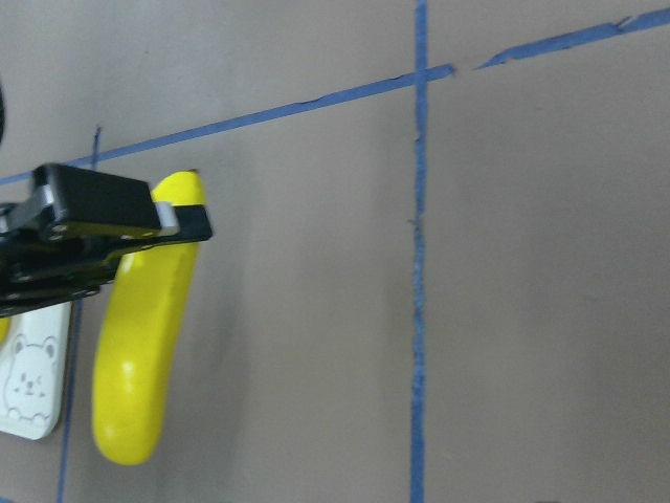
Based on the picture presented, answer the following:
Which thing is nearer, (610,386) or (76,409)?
(610,386)

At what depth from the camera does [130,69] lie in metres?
0.525

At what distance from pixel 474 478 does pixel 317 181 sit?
240mm

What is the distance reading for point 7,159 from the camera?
0.625 m

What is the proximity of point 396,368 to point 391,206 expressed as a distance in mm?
116

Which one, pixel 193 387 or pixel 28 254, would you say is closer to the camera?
pixel 28 254

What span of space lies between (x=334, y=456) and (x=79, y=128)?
462 millimetres

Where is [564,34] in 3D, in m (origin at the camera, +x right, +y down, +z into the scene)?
(0.148, -0.139, 0.312)

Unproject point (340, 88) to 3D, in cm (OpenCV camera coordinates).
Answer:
(0.4, -13.0, 39.0)

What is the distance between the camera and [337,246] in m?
0.374

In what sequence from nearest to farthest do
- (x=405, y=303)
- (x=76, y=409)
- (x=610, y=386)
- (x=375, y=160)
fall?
(x=610, y=386)
(x=405, y=303)
(x=375, y=160)
(x=76, y=409)

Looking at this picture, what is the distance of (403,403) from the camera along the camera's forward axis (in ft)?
1.098

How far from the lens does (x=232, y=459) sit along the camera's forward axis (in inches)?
15.69

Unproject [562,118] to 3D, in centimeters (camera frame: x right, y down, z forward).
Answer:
(14.3, -8.3, 30.7)

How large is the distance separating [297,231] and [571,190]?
201mm

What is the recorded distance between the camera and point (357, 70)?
1.261ft

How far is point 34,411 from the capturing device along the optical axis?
0.527m

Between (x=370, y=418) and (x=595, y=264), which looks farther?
(x=370, y=418)

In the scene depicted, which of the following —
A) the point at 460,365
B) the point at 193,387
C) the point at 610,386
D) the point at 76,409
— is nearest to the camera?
the point at 610,386

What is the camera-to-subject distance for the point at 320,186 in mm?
388

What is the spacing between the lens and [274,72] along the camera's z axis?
16.75 inches

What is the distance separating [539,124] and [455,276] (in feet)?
0.368

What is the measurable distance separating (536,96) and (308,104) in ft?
0.586
